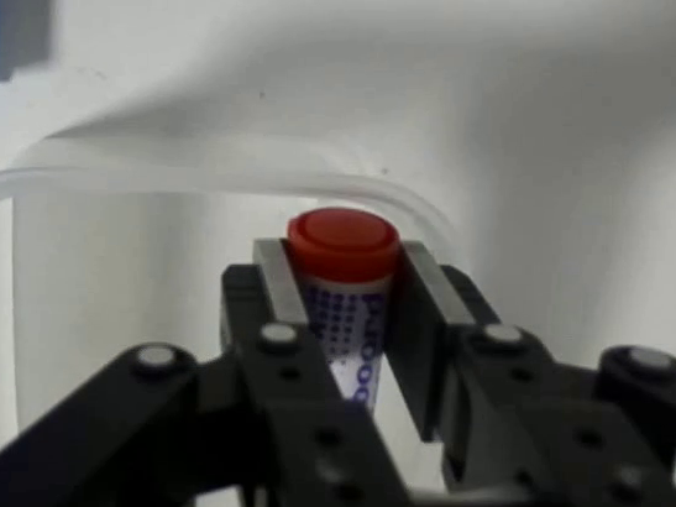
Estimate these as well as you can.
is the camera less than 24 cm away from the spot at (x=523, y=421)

Yep.

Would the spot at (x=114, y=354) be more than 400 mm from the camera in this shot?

Nope.

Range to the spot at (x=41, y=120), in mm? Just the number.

210

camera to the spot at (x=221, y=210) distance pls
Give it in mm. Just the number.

233

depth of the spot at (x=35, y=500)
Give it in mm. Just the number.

92

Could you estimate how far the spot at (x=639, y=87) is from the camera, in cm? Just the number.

24

